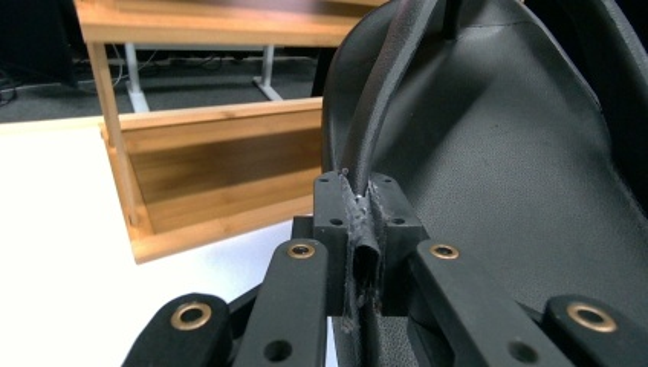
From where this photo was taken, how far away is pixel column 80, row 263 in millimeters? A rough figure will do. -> 266 mm.
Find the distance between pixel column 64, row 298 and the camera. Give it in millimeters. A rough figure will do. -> 242 mm.
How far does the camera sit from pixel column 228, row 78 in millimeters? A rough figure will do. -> 2122 mm.
